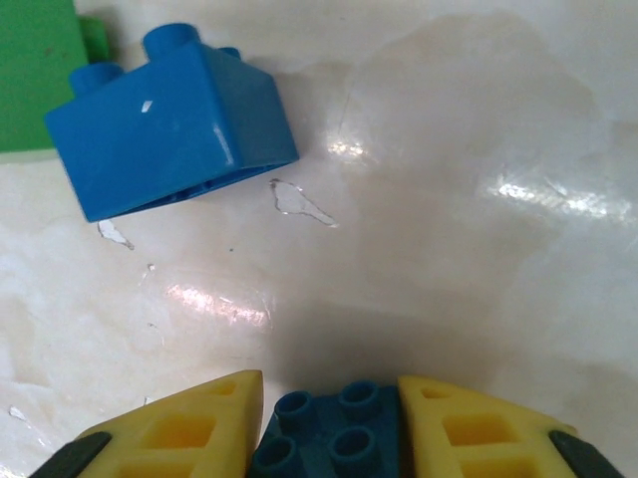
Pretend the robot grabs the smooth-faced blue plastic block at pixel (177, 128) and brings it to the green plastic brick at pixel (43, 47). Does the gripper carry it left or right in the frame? left
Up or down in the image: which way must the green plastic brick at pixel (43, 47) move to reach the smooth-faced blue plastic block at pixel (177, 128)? down
